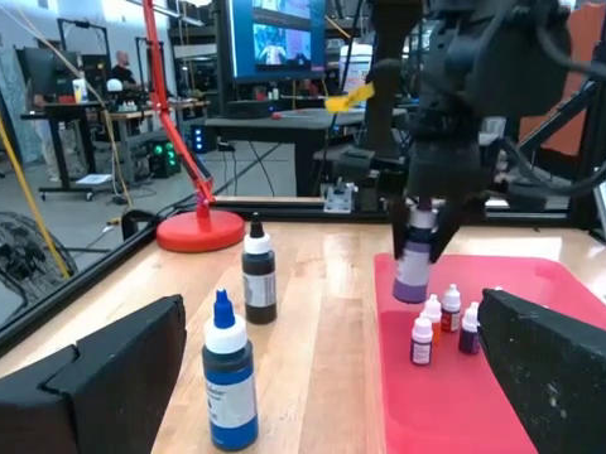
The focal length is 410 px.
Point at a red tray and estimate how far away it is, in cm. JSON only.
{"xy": [448, 415], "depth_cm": 32.0}
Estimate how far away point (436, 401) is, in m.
0.33
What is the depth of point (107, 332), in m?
0.08
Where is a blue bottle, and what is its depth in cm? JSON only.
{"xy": [227, 353], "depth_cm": 26.5}
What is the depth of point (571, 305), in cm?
46.6
